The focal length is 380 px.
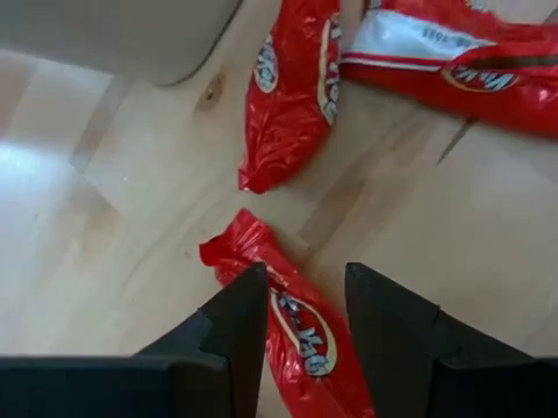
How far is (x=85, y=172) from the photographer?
17.3 centimetres

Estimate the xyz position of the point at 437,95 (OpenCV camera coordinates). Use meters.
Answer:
(0.047, -0.033, 0.111)

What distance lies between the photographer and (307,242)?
138mm

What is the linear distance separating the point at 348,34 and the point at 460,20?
0.120 feet

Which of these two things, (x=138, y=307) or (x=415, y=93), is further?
(x=138, y=307)

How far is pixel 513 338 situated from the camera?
0.383 feet

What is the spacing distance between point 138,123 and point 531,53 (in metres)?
0.141

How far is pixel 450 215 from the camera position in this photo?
122 mm

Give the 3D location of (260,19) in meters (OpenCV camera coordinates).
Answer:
(-0.007, -0.071, 0.140)

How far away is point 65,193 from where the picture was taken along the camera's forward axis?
17.8 cm

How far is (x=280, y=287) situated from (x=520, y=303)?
7.5cm

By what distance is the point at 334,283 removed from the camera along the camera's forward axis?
0.135m

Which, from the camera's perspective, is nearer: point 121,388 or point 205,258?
point 121,388

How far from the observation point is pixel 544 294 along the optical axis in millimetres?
113

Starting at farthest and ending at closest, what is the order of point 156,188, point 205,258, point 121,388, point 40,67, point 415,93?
point 40,67
point 156,188
point 205,258
point 415,93
point 121,388

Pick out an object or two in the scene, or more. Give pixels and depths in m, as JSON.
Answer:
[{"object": "red candy packet", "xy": [293, 319], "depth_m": 0.126}]

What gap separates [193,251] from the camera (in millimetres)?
155

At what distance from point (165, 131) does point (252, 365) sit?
0.363 ft
